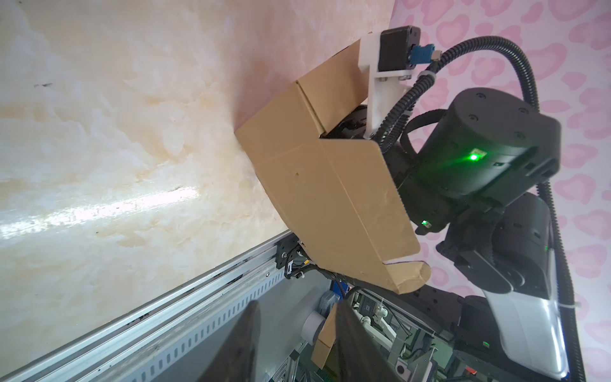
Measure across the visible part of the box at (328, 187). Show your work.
Actual span ≈ 25.1 cm
Edge pixels: (295, 82), (357, 278)
Apparent span = √((357 - 295)² + (278 - 82)²) = 206 px
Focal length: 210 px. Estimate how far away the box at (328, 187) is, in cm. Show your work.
Distance from the camera = focal length · actual span / apparent span = 210 · 25.1 / 206 = 25.6 cm
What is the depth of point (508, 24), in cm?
51.0
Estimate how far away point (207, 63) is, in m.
0.247
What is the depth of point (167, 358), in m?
0.328
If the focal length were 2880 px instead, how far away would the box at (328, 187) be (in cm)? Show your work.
Distance from the camera = focal length · actual span / apparent span = 2880 · 25.1 / 206 = 350.9 cm
